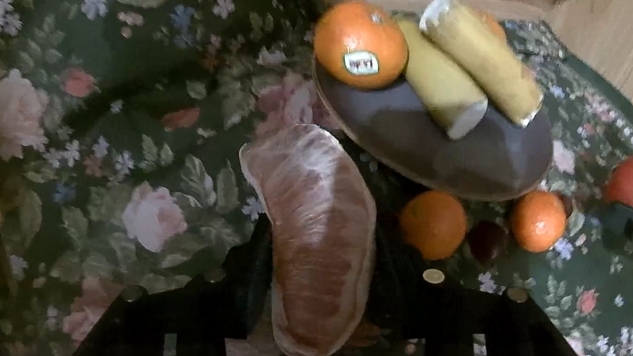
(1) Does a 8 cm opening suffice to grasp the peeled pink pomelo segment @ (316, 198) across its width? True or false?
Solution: true
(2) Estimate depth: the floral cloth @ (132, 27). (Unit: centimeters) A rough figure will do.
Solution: 12 cm
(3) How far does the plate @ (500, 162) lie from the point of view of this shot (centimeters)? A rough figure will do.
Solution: 16 cm
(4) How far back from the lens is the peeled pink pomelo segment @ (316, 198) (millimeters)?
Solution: 111 mm
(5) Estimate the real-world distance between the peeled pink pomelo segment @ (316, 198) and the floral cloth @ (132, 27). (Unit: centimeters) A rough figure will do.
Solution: 13 cm
